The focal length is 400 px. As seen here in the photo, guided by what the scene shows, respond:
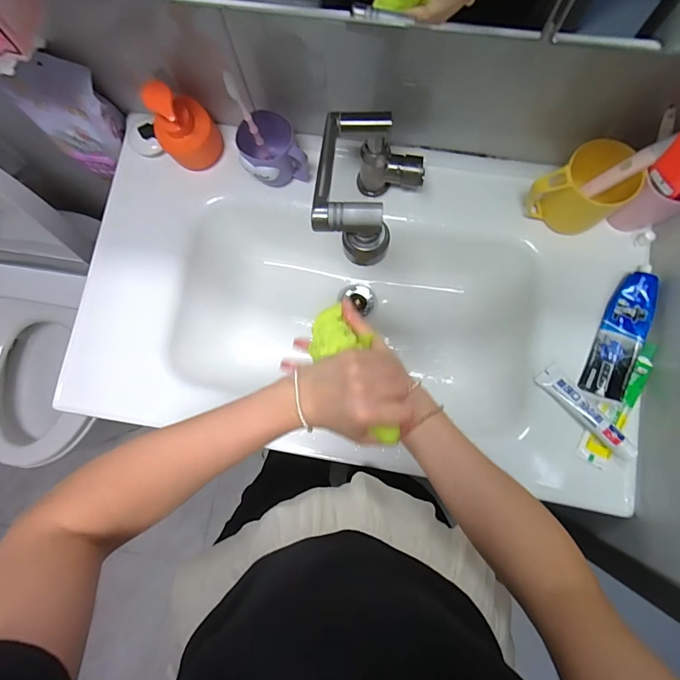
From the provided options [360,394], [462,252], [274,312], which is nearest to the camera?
[360,394]

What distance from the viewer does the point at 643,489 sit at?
0.552m

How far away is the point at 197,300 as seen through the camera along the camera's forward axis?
0.653 meters

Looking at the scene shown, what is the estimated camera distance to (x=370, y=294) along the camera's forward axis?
728 mm

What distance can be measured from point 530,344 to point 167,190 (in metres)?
0.608

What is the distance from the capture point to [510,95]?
534 millimetres

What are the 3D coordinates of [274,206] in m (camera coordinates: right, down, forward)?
(-0.111, -0.225, 0.664)

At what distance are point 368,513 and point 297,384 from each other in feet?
0.548

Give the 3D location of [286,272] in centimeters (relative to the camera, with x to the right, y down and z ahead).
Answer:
(-9.7, -12.2, 71.1)

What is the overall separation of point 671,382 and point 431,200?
428 mm

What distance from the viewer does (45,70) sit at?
1.816 feet

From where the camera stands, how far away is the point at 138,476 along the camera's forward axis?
0.991ft

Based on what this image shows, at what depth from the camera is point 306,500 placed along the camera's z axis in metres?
0.462

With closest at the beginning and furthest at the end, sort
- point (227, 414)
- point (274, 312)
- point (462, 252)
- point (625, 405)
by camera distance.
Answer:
point (227, 414) < point (625, 405) < point (462, 252) < point (274, 312)

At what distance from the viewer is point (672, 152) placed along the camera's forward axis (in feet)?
1.408

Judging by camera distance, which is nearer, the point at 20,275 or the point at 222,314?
the point at 222,314

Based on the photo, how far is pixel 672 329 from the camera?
1.761 ft

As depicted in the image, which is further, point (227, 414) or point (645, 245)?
point (645, 245)

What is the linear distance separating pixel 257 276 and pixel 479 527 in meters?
0.518

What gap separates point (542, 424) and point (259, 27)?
25.89 inches

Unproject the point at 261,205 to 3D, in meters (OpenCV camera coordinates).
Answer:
(-0.130, -0.223, 0.655)

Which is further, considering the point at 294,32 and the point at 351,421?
the point at 294,32

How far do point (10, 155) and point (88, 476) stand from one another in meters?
1.250
